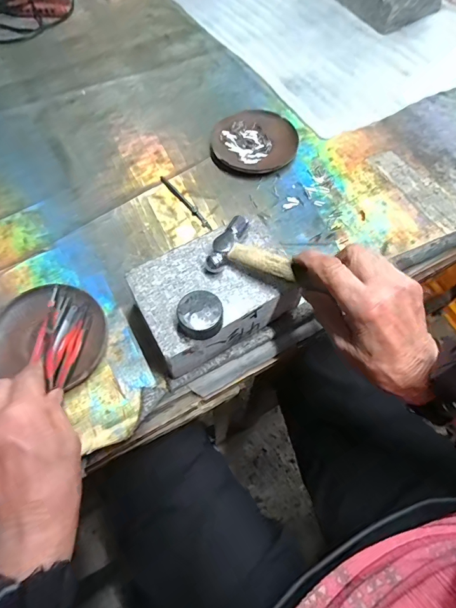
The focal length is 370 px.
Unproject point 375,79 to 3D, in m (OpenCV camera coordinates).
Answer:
(0.230, -0.351, 0.571)

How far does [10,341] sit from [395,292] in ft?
1.145

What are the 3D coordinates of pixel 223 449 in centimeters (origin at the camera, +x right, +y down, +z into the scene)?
(-0.9, 32.9, 82.8)

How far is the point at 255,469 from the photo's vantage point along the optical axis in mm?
825

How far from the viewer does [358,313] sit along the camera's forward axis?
9.89 inches

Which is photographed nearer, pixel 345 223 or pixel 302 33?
pixel 345 223

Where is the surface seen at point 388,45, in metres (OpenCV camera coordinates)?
(0.273, -0.441, 0.623)

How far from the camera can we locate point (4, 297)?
1.304 ft

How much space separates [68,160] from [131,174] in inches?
3.71

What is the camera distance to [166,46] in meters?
0.620

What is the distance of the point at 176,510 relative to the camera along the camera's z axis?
0.346 m

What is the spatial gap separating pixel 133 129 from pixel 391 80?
408mm

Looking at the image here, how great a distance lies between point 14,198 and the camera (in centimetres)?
46.1

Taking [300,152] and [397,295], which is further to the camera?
[300,152]

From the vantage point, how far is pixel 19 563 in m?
0.207

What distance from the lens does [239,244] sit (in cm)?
33.4

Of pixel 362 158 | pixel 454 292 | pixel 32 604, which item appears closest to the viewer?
pixel 32 604

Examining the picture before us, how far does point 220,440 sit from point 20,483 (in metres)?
0.653

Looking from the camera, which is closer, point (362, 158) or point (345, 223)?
point (345, 223)

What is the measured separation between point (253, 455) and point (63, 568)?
0.666m

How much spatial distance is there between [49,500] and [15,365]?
16.9cm

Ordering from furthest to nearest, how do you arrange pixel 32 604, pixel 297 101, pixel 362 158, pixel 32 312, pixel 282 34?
pixel 282 34
pixel 297 101
pixel 362 158
pixel 32 312
pixel 32 604

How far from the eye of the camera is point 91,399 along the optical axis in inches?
13.69
